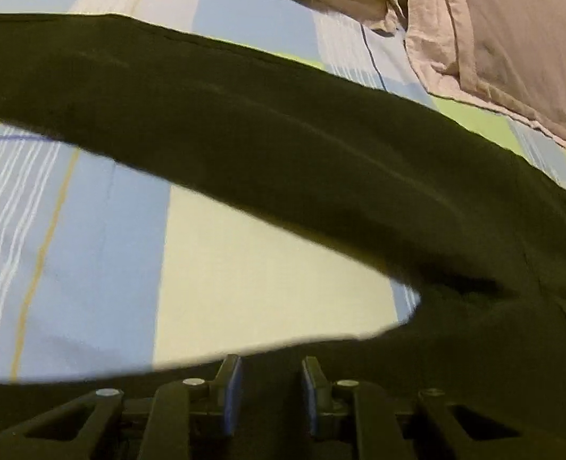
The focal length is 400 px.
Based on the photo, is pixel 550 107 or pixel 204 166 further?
pixel 550 107

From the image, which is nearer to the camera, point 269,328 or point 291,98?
point 269,328

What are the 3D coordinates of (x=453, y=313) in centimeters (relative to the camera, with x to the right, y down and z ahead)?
(10.6, 5.0, 22.7)

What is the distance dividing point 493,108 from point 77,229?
1.785 ft

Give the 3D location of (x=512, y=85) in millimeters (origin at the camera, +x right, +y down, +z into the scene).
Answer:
(350, -230, 508)

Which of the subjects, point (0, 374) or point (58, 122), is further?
point (58, 122)

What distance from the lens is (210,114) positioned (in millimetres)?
277

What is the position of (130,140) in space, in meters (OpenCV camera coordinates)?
(-0.105, -0.064, 0.257)

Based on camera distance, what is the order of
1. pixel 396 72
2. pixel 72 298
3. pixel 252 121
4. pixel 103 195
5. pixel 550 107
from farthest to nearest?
pixel 550 107 → pixel 396 72 → pixel 252 121 → pixel 103 195 → pixel 72 298

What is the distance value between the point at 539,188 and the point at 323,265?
0.31 meters

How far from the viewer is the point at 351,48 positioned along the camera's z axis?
1.499 feet

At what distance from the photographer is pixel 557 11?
56.4 cm

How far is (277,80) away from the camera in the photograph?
33.8 cm

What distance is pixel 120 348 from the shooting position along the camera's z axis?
7.11 inches

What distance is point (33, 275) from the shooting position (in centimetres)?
18.8

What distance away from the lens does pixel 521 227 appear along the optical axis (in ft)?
1.08

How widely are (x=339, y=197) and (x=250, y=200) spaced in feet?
0.19

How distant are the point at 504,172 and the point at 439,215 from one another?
16.9cm

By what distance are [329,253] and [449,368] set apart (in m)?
0.11

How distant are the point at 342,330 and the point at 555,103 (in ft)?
2.02

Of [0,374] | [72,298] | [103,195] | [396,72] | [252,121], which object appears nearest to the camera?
[0,374]

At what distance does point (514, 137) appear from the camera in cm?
48.5

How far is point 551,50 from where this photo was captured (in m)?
0.54
